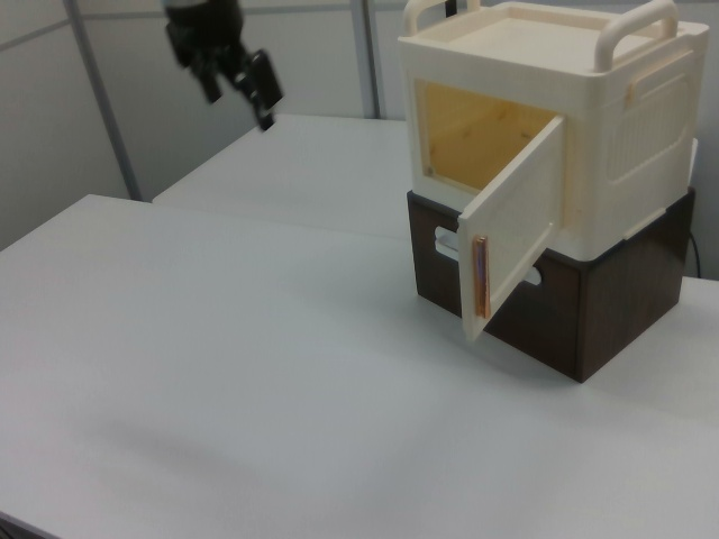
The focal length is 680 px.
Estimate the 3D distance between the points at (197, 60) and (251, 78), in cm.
8.2
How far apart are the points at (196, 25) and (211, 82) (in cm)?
14.2
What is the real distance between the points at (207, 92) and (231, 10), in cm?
15.0
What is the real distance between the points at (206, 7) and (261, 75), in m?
0.088
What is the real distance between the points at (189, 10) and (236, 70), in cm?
8.1
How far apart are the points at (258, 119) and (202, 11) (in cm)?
14.1
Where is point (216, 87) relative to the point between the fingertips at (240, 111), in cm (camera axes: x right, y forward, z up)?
-3.2, 1.0, 3.2
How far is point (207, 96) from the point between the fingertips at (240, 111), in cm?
4.7
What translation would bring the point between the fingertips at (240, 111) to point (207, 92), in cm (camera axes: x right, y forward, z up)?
-4.1, 0.3, 2.4
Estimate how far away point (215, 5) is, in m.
0.678
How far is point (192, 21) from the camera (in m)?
0.680
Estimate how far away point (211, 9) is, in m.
0.675
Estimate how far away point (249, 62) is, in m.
0.708
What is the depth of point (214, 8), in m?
0.676
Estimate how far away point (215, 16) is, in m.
0.682
